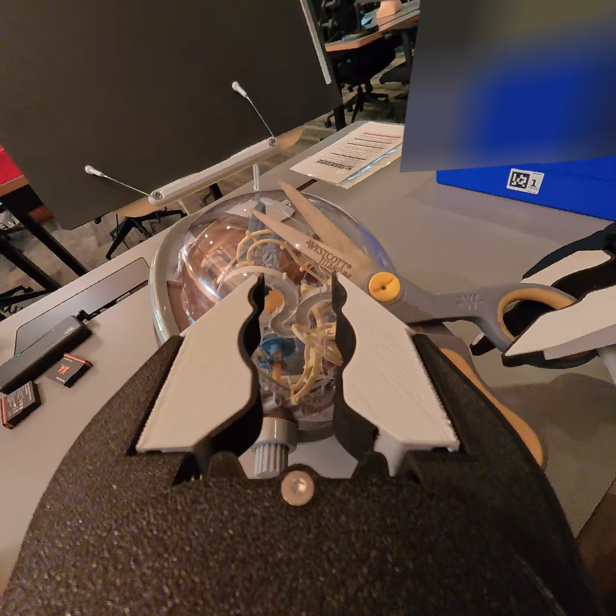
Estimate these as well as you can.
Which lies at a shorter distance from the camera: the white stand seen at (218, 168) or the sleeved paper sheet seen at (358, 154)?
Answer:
the white stand
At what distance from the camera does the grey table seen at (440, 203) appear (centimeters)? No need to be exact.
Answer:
approx. 47 centimeters
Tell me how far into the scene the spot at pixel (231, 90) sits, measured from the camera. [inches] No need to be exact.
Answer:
approx. 16 inches
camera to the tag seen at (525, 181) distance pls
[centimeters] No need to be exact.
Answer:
approx. 40 centimeters
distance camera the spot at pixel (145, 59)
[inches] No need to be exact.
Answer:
approx. 15 inches
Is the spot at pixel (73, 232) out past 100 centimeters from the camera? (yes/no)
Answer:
yes
